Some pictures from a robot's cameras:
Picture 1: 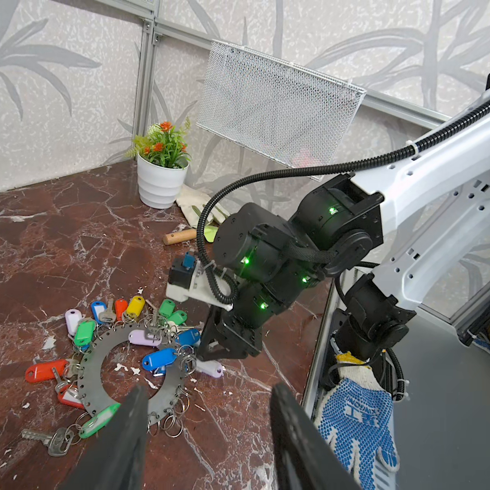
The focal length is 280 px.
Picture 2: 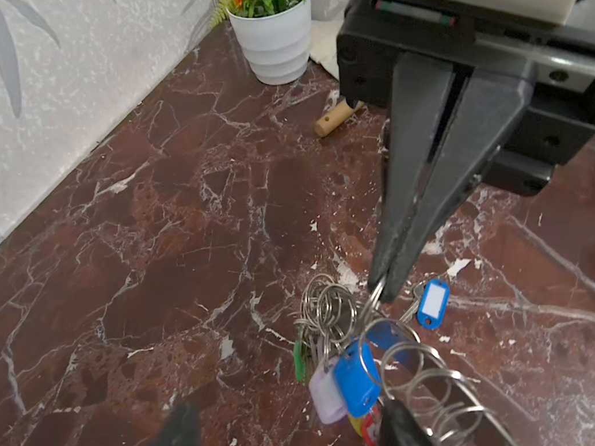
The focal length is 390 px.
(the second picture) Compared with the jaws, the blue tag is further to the right in the image.
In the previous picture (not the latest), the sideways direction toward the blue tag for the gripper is left.
